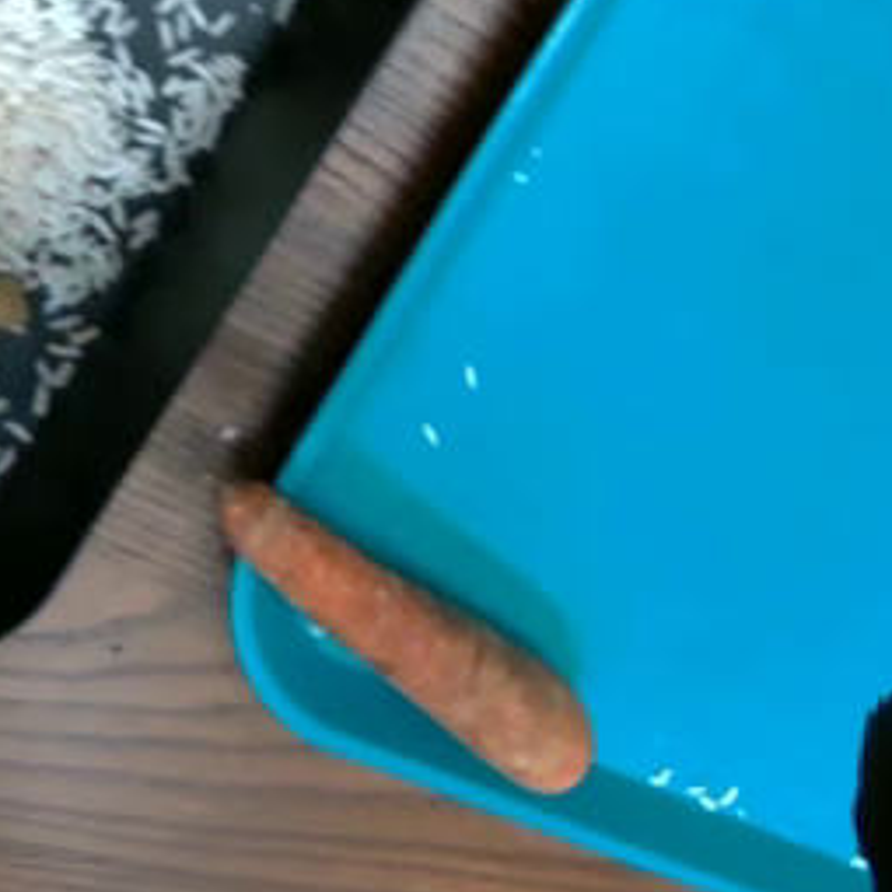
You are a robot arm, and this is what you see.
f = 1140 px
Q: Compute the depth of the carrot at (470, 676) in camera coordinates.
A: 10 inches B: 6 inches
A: A
